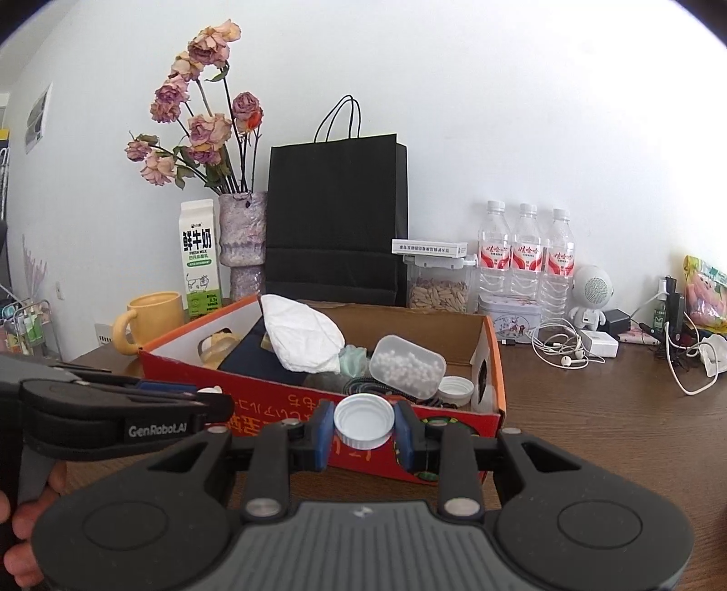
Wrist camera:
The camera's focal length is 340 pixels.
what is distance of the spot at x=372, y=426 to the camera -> 0.127 m
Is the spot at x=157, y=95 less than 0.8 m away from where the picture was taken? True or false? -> true
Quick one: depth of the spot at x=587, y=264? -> 0.551 m
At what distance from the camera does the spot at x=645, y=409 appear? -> 0.295 m
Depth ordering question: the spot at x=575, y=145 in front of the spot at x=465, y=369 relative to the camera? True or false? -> false
